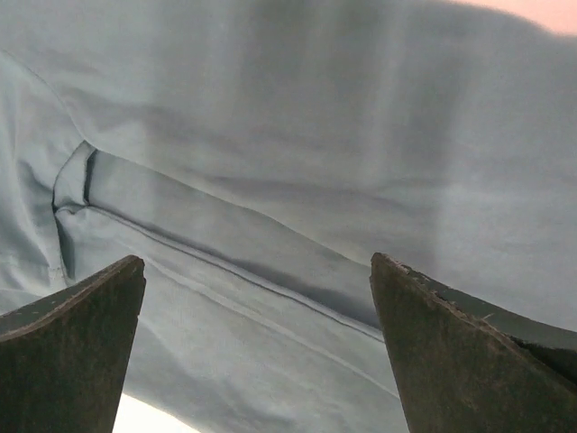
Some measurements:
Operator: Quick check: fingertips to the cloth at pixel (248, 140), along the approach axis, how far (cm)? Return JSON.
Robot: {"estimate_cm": 8.4}
